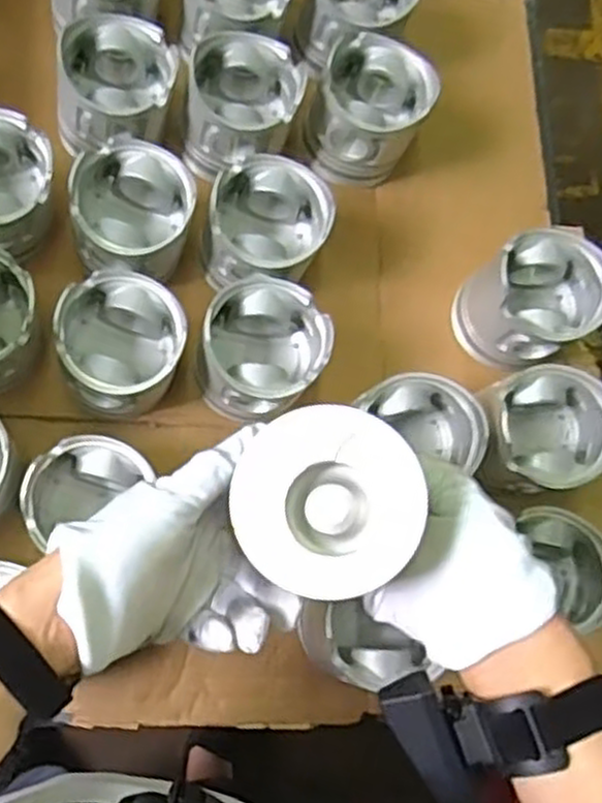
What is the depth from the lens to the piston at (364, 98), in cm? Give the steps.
Edges: (397, 40), (339, 182)
Real span across the line of sight ≈ 13.1 cm
Span in the image = √((397 - 339)² + (182 - 40)²) = 153 px
Focal length ≈ 780 px
Depth = focal length · real span / span in the image = 780 · 13.1 / 153 = 66.8 cm
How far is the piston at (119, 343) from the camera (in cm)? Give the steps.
Edges: (119, 269), (119, 418)
Real span across the line of sight ≈ 11.3 cm
Span in the image = 418 - 269 = 149 px
Depth = focal length · real span / span in the image = 780 · 11.3 / 149 = 59.2 cm
